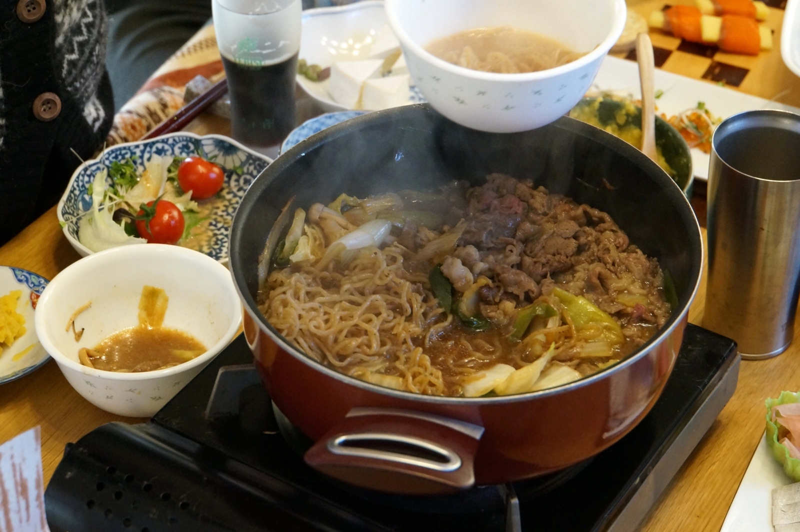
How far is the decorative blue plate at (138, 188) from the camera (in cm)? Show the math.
Edges: (58, 218), (271, 160)
Real size ~ 15.6 cm
Apparent size = sqrt((271 - 58)**2 + (218 - 160)**2) = 221 px
Focal length ~ 1890 px
Depth = focal length * real size / apparent size = 1890 * 15.6 / 221 = 133.4 cm
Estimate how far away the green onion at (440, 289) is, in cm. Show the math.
Edges: (429, 274), (451, 307)
Real size ~ 2.4 cm
Apparent size = sqrt((451 - 429)**2 + (307 - 274)**2) = 40 px
Depth = focal length * real size / apparent size = 1890 * 2.4 / 40 = 113.4 cm
